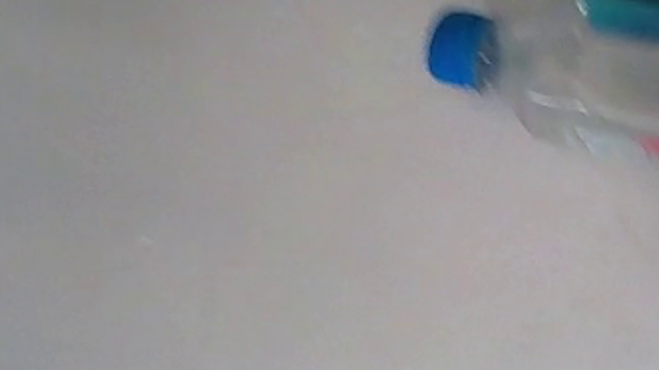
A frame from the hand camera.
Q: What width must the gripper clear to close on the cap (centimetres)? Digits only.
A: 2.4
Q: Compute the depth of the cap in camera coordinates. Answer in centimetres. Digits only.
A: 30.3
